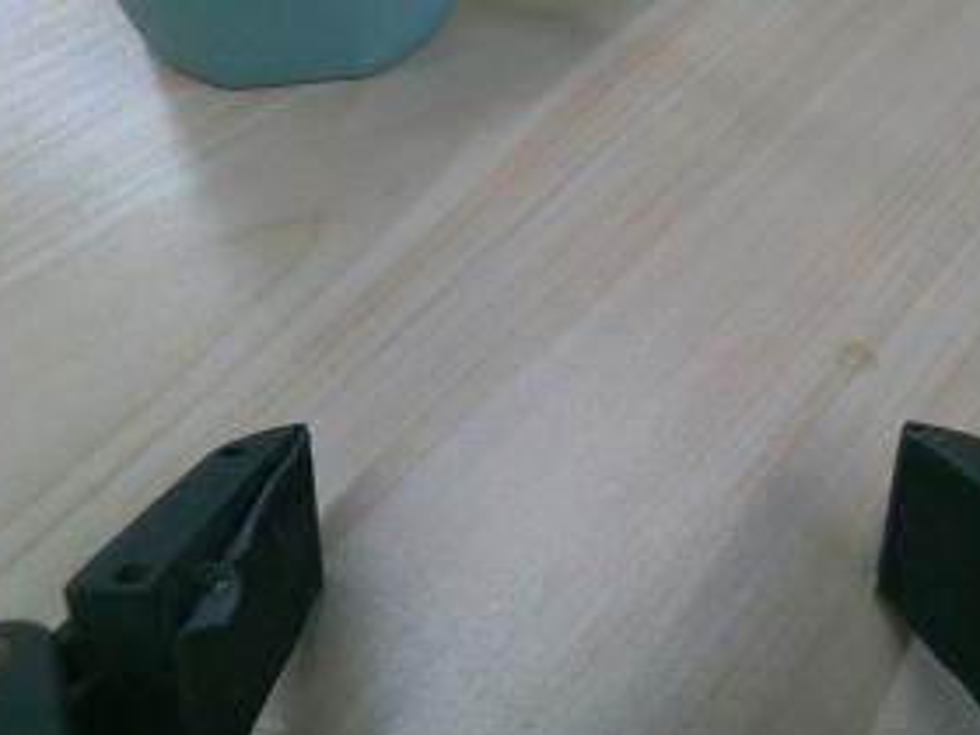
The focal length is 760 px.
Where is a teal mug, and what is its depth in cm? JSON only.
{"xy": [236, 43], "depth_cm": 14.2}
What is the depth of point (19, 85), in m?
0.15
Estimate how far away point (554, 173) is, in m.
0.14
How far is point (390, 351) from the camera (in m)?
0.12
